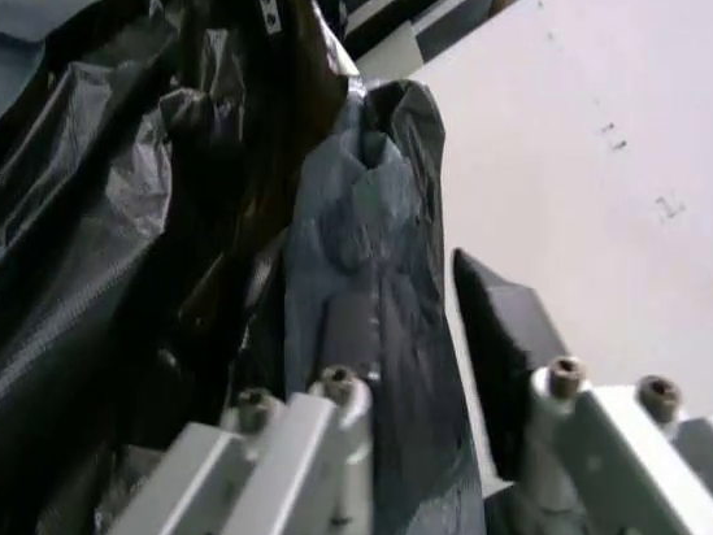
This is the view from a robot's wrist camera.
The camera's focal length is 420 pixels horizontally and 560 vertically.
Q: By how much does the camera's distance to the surface at <508, 64> exceed its distance to the surface at <675, 266>?
A: About 0.254 m.
Q: So how far is the surface at <675, 266> from the surface at <659, 203>?
A: Roughly 0.068 m.
Q: Does the surface at <701, 223> lie beyond 0.9 m of the camera? True or false?
A: False
Q: Of the two, the surface at <588, 129> and the surface at <659, 203>, which one is farther back?
A: The surface at <588, 129> is deeper.
Q: Give me the depth of the surface at <501, 56>.
A: About 0.711 m.
